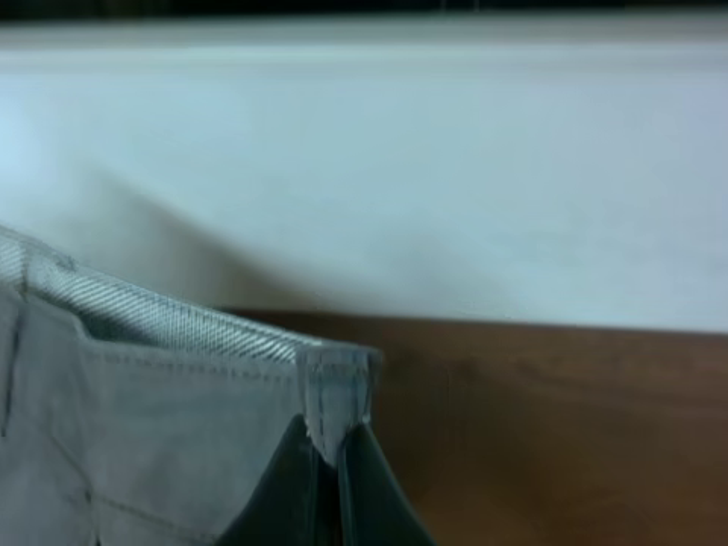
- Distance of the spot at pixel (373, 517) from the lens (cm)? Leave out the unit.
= 6.3
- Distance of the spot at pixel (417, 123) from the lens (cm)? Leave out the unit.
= 49.9
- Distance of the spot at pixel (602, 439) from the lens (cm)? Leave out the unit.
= 58.0
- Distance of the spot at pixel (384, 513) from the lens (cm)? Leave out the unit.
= 6.3
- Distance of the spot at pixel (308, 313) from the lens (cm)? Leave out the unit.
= 69.8
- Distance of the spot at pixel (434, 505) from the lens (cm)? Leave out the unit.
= 52.0
